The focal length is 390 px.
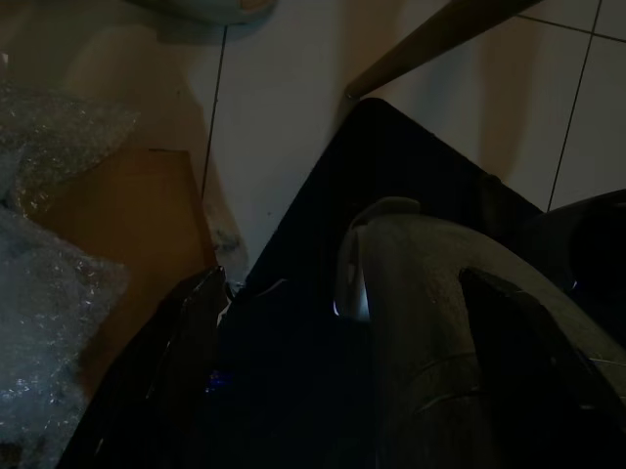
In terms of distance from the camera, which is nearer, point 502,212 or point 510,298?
point 510,298

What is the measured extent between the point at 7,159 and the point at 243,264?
13.35 inches

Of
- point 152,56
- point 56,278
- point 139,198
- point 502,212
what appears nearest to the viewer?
point 56,278

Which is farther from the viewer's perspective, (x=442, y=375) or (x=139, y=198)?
(x=139, y=198)

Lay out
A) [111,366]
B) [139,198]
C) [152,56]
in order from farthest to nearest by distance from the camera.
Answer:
1. [152,56]
2. [139,198]
3. [111,366]

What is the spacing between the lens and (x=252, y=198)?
562mm

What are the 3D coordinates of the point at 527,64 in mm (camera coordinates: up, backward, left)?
(262, -596, -329)

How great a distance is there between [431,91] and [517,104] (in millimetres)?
147

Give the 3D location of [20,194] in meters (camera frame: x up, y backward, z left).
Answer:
(0.028, -0.270, 0.206)

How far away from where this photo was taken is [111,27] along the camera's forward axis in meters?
0.478

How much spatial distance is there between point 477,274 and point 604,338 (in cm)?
6.2

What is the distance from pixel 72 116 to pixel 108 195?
0.222ft

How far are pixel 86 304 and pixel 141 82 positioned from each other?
1.192 ft

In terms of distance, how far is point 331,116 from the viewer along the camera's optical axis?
557 mm

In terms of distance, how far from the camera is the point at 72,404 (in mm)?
259

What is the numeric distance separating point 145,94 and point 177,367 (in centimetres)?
51.0

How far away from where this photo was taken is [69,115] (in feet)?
0.995

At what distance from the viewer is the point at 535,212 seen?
0.637 metres

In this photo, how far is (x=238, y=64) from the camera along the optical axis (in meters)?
0.526

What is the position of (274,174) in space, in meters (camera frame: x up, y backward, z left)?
(0.087, -0.559, 0.056)

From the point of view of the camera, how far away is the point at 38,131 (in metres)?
0.275

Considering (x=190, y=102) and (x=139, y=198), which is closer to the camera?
(x=139, y=198)

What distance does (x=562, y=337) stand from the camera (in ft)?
0.245
